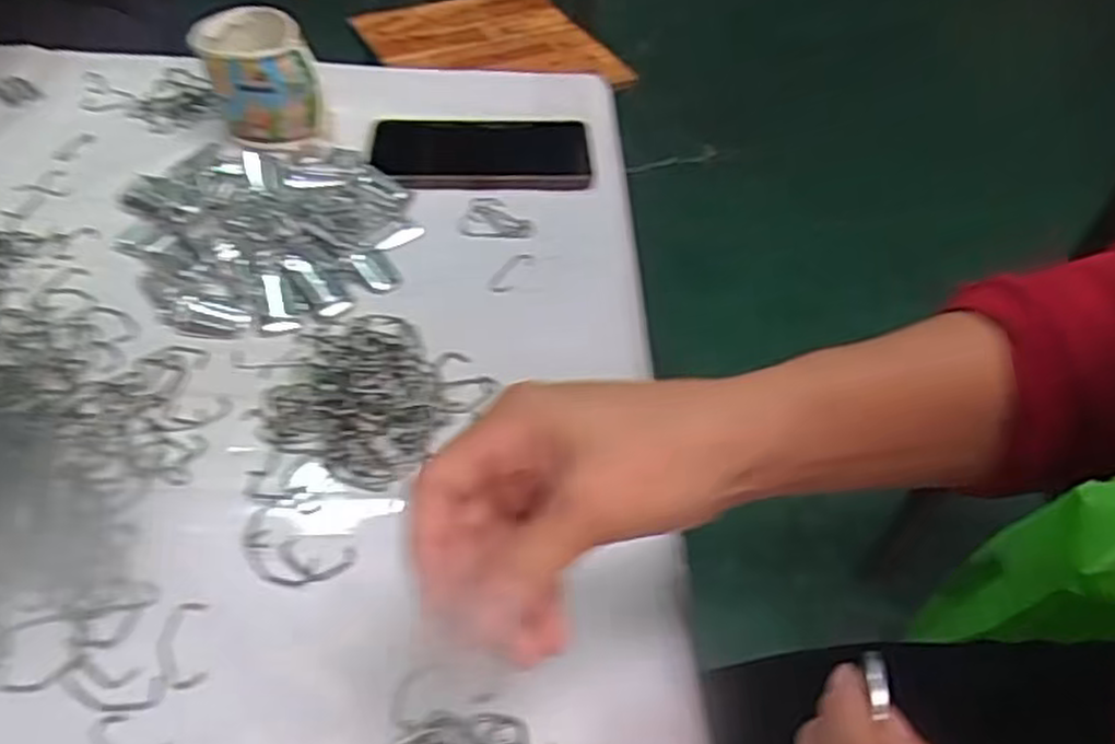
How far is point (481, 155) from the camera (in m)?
0.616
